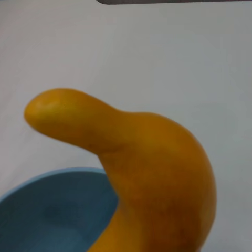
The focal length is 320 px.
nearest pick (the surface at column 250, row 153, the white table located at column 185, row 63):
the surface at column 250, row 153
camera range to the surface at column 205, row 37:
37.8cm
lens-to-surface at column 138, row 82 distance:
36.1cm
